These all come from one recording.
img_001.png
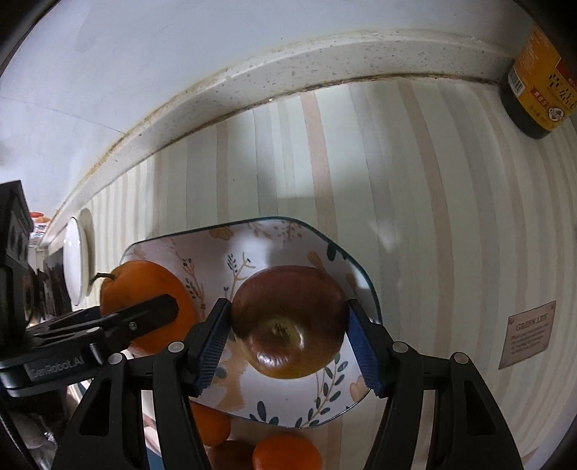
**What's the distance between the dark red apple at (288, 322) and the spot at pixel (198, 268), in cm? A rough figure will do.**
11 cm

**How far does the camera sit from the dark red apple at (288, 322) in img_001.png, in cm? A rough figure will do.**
9 cm

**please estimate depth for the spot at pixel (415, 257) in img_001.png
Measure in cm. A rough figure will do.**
13 cm

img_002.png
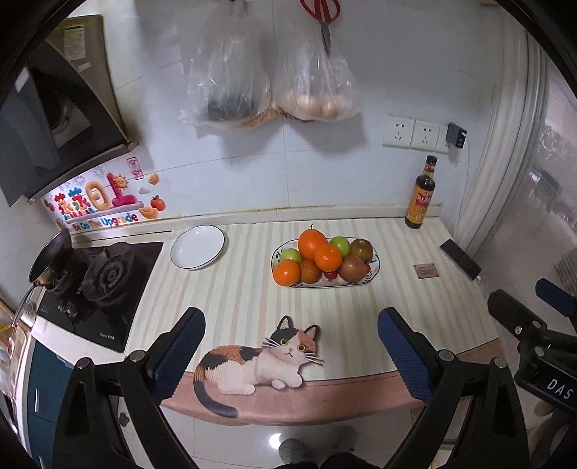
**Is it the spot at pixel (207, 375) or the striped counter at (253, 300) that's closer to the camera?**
The spot at pixel (207, 375)

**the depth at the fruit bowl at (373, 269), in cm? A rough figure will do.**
53 cm

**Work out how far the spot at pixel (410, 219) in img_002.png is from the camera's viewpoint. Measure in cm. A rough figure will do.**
64 cm

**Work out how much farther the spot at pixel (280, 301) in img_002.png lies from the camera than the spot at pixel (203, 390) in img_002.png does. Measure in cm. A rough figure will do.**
15 cm

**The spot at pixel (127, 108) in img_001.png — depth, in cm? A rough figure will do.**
14 cm

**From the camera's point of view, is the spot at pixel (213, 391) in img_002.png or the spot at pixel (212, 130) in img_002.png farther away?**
The spot at pixel (212, 130) in img_002.png

